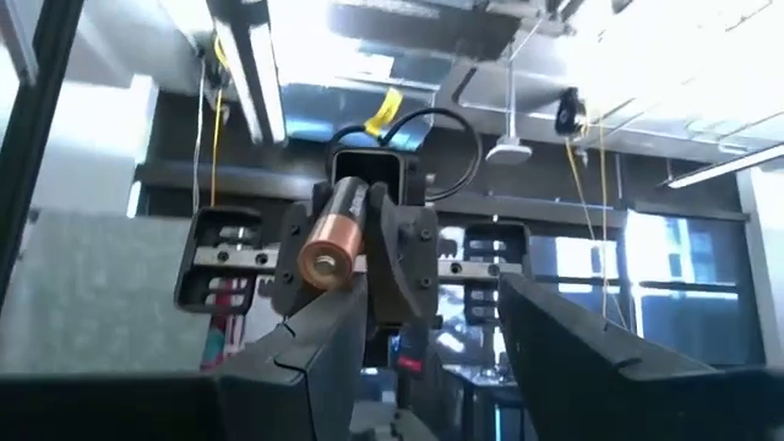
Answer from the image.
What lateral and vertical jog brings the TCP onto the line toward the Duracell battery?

left: 1.0 inches and up: 0.6 inches

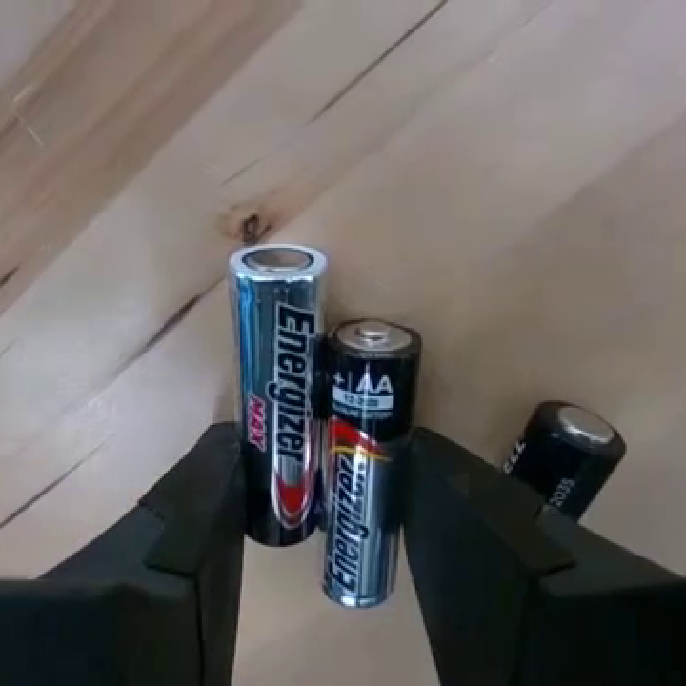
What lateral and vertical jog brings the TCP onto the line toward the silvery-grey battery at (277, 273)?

left: 0.4 inches and up: 1.5 inches

